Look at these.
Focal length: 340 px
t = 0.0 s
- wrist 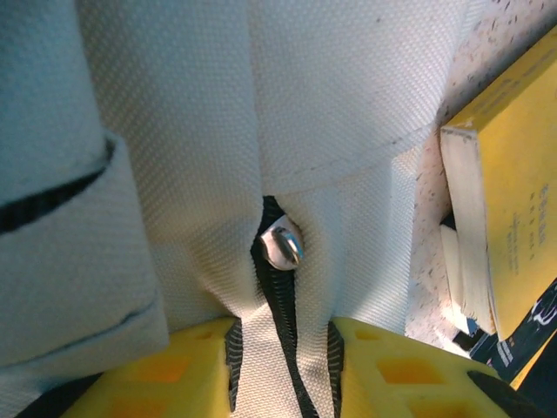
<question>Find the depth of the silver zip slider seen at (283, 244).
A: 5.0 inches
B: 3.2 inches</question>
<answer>B</answer>
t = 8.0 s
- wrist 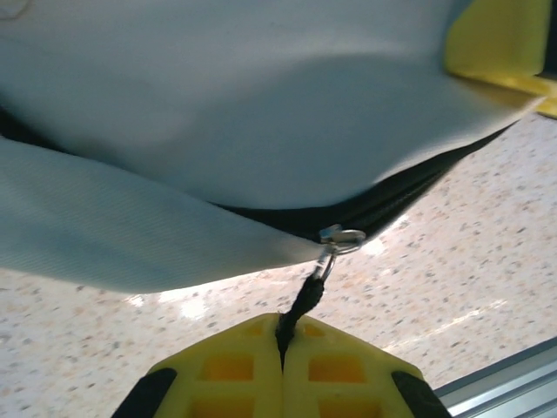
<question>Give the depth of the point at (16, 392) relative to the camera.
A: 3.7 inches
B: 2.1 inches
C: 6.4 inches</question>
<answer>C</answer>
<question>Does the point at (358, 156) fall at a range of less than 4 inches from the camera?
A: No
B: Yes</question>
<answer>A</answer>
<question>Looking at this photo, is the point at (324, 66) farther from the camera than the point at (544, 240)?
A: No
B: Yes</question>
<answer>A</answer>
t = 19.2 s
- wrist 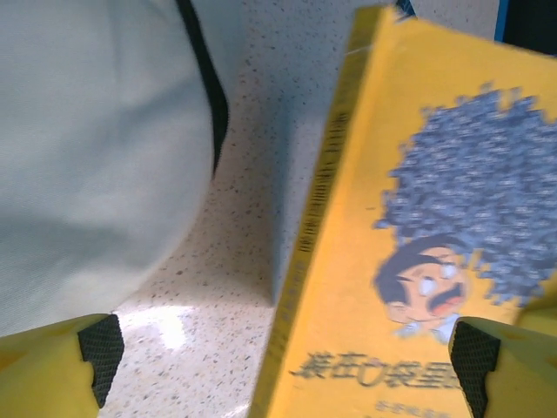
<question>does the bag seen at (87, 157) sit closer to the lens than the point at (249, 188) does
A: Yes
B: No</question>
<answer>A</answer>
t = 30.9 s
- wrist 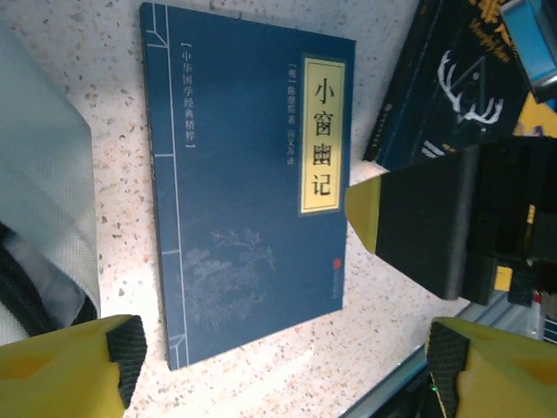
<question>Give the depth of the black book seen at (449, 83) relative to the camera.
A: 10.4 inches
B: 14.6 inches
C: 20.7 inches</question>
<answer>A</answer>
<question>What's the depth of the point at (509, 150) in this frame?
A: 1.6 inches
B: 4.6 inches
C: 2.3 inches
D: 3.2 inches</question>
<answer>B</answer>
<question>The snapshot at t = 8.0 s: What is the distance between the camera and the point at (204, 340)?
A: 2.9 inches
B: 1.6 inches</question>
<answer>A</answer>
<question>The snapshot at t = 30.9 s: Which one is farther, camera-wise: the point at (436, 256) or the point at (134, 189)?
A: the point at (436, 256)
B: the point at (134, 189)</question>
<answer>B</answer>
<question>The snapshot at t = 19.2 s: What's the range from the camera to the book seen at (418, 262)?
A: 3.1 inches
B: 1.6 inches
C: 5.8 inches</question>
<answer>C</answer>
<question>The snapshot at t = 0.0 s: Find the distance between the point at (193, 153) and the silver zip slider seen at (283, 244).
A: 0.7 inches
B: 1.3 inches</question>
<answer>B</answer>
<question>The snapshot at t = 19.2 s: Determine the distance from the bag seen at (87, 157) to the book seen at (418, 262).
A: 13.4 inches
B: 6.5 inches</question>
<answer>B</answer>
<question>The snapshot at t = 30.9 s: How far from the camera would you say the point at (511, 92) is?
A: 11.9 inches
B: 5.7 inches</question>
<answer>A</answer>
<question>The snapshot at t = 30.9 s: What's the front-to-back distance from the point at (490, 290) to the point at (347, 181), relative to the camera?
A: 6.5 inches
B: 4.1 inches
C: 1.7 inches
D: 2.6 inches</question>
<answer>B</answer>
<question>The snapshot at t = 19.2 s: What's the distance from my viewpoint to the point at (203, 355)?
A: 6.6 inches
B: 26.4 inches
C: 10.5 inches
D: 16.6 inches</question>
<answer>C</answer>
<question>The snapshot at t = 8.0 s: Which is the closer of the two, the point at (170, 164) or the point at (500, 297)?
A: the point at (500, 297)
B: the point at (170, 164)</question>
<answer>B</answer>
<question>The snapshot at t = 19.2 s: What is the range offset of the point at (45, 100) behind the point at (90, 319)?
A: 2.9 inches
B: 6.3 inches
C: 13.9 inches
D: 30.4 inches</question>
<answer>A</answer>
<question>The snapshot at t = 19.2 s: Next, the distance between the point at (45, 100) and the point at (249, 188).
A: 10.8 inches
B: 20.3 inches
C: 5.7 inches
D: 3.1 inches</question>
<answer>C</answer>
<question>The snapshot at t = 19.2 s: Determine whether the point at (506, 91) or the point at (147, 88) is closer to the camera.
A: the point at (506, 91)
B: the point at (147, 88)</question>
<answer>A</answer>
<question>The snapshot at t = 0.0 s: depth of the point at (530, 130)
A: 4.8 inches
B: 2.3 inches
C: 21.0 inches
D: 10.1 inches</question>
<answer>A</answer>
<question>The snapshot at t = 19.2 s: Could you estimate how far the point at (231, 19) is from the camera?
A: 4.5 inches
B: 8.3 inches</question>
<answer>B</answer>
